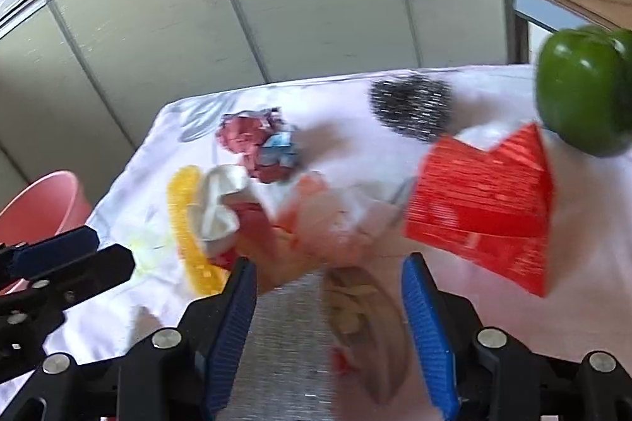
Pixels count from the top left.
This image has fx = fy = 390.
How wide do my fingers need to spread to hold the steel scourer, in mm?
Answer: 69 mm
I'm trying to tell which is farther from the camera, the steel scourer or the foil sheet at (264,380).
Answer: The steel scourer
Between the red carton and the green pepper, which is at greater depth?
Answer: The green pepper
